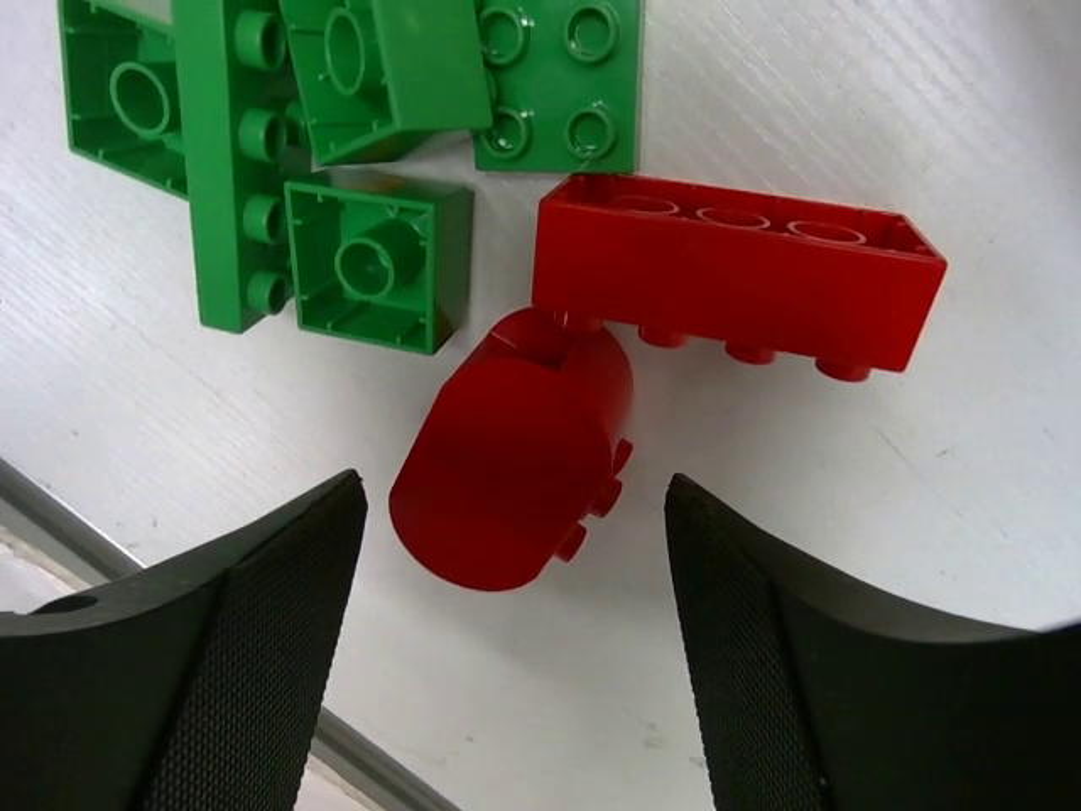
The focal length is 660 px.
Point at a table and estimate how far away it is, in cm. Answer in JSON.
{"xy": [460, 159], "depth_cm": 13.8}
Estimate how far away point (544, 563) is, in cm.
14.6
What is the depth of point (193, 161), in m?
0.122
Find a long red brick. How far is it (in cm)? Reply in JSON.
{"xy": [735, 272], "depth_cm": 10.6}
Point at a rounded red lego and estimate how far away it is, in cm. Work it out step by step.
Position in the image: (516, 446)
Edges: (431, 407), (615, 499)
Apparent size = √((615 − 431)² + (499 − 407)²) = 206 px
Real size ≈ 4.3 cm
Distance from the camera = focal length × real size / apparent size = 660 × 4.3 / 206 = 13.8 cm
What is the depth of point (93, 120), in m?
0.133
